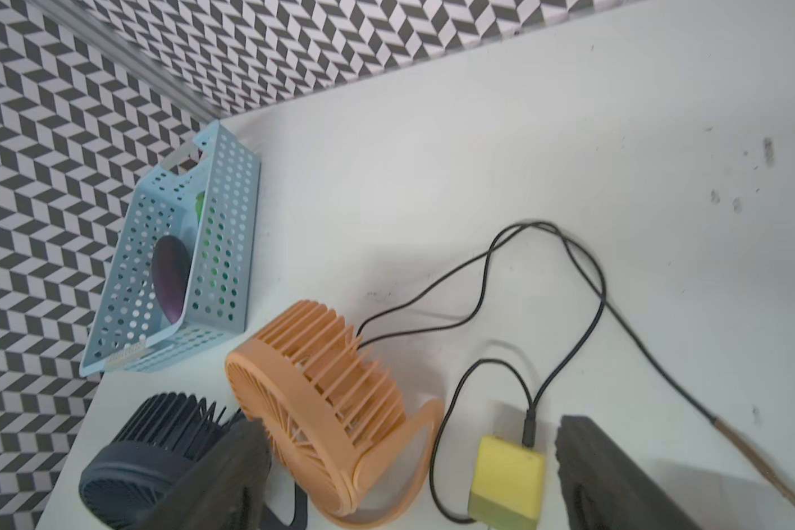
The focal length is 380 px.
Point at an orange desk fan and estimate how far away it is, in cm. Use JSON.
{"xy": [317, 401], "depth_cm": 21.9}
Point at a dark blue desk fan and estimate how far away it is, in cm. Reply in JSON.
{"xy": [147, 447], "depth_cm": 26.6}
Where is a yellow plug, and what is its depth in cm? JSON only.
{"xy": [507, 485], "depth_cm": 22.3}
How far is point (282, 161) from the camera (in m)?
0.54
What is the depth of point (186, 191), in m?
0.62
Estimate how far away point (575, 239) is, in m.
0.29
